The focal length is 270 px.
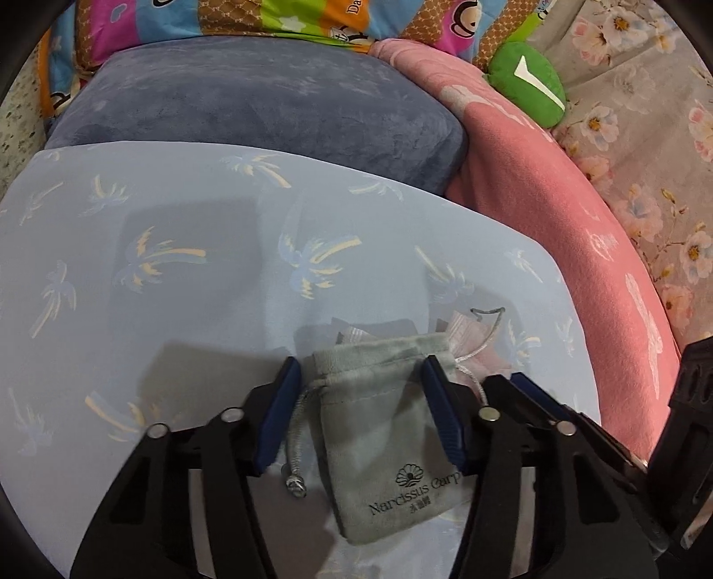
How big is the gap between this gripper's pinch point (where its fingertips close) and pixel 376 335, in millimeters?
20

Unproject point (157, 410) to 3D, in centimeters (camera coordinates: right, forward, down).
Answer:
(-9.0, 8.7, 5.2)

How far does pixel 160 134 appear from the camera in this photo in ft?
0.642

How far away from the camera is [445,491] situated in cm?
10.6

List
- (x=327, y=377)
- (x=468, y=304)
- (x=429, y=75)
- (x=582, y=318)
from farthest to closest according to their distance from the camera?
(x=429, y=75), (x=582, y=318), (x=468, y=304), (x=327, y=377)

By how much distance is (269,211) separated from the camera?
0.517 feet

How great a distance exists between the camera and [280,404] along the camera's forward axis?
3.45 inches

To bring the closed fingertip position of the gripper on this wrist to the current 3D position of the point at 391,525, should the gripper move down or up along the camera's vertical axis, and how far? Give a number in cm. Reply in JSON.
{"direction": "down", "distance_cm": 7.2}

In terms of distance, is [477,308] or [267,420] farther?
[477,308]

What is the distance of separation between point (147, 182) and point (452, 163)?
523 millimetres

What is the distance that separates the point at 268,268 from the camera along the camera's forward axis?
14.0 centimetres

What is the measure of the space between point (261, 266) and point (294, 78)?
1.144ft

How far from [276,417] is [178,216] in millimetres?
130

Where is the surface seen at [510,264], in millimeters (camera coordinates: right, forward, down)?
(139, 232, -25)

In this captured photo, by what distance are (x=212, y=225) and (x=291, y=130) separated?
0.751 feet

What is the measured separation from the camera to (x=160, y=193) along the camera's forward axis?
5.31 inches

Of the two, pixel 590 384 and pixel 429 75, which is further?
pixel 429 75

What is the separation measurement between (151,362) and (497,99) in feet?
2.764

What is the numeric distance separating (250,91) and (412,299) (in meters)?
0.314

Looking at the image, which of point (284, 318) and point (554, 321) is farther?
point (554, 321)

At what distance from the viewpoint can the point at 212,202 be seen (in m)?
0.146

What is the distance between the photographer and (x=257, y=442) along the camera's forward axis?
6.7 centimetres

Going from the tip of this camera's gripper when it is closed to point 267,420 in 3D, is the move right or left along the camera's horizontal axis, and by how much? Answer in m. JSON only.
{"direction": "left", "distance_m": 0.030}

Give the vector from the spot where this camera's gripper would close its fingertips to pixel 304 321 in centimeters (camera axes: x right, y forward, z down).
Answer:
(-2.9, 0.4, -2.0)

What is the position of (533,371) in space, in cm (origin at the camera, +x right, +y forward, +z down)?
(13.5, 18.1, 6.3)

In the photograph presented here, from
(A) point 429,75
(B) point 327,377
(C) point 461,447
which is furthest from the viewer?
(A) point 429,75

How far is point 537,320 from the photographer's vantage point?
0.212 metres
